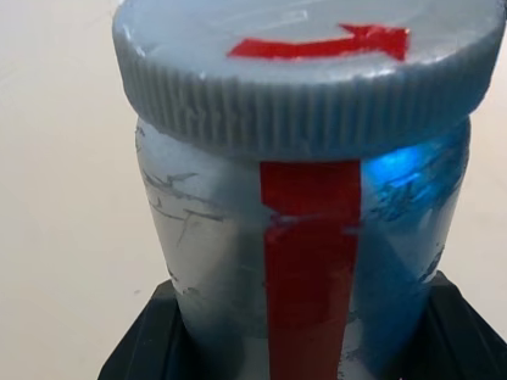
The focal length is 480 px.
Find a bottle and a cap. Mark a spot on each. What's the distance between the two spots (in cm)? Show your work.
Bottle: pixel (305, 211), depth ≈ 6.0 cm
Cap: pixel (310, 55), depth ≈ 5.3 cm
Offset in the image plane ≈ 1.7 cm
Depth offset = 6.0 − 5.3 = 0.7 cm
Total distance = √(offset in the image plane² + depth offset²) = √(1.7² + 0.7²) = 1.8 cm
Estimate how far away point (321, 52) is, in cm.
5.4
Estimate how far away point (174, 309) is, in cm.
9.5
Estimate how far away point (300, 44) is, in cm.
5.5
